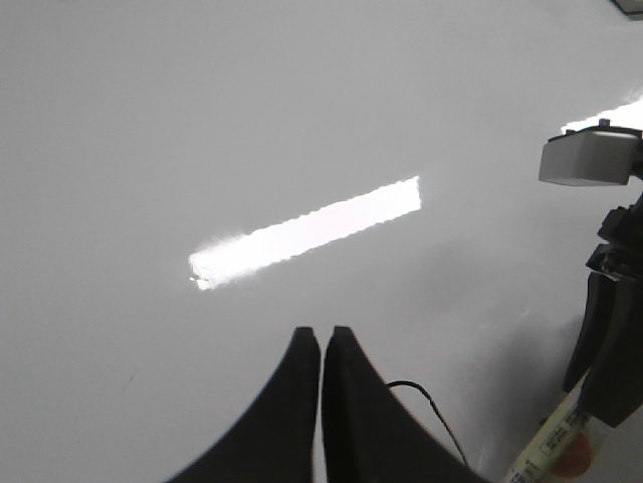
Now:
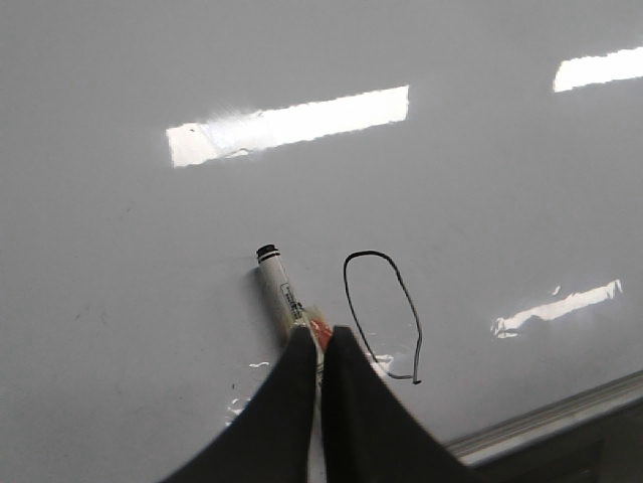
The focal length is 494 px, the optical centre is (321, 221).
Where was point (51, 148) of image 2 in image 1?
[49, 324]
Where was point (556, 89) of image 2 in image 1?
hidden
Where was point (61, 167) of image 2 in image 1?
[60, 343]
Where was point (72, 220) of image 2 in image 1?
[73, 400]
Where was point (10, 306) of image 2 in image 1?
out of view
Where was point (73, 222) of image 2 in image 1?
[74, 402]
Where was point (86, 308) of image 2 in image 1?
out of view
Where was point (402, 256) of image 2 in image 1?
[432, 379]
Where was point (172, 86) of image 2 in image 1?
[168, 237]
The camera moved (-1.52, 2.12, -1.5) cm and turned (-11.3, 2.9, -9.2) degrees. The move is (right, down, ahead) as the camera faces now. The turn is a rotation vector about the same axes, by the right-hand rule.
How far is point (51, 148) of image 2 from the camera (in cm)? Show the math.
In image 1: (49, 324)
Lens distortion: small
Without the rotation = (49, 324) rotated by (11.3, -2.9, 9.2) degrees = (14, 180)
Shift in x = 14 - 51 = -37 px
Pixels from centre = 14 - 321 = -307 px
Depth = (focal length × move right - pixels from centre × move ahead) / shift = (494 × (-1.52) - (-307) × (-1.5)) / (-37) = (-750.88 - 460.5) / (-37) = -1211.38 / (-37) = 32.7 cm
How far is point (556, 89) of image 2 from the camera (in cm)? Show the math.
In image 1: hidden, so can't triangulate
Depth by eye ≈ 45.4 cm
